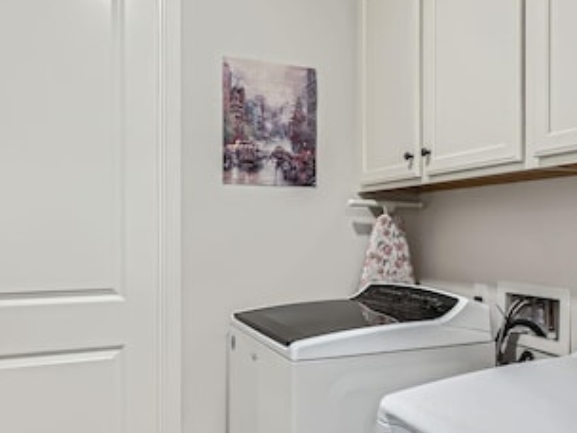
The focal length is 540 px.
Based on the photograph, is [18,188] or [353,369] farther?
[18,188]

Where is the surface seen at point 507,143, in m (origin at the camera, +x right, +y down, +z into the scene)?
(0.59, -0.19, 1.39)

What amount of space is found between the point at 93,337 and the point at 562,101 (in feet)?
5.47

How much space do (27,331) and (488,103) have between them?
65.3 inches

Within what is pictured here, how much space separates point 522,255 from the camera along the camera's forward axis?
1.70m

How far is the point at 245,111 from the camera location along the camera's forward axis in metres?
2.10

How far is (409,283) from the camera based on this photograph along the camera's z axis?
6.82ft

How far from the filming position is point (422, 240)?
88.8 inches

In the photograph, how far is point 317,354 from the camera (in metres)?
1.38

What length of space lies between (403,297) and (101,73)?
52.4 inches

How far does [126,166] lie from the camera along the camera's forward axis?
2002 millimetres

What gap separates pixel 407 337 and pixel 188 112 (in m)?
1.15

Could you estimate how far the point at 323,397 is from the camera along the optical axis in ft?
4.53

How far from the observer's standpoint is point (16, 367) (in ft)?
6.13

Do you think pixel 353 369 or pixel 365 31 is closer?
pixel 353 369

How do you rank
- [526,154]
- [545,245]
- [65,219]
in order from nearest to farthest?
[526,154] < [545,245] < [65,219]

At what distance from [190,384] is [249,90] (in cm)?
114

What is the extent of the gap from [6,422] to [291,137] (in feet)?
4.68

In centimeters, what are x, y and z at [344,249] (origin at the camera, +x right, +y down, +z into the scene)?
(24, 14, 222)

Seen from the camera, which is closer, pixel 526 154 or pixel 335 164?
pixel 526 154

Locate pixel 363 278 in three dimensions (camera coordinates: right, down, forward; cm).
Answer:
(31, 25, 211)

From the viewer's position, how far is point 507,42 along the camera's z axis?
139cm

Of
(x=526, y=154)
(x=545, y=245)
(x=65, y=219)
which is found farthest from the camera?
(x=65, y=219)
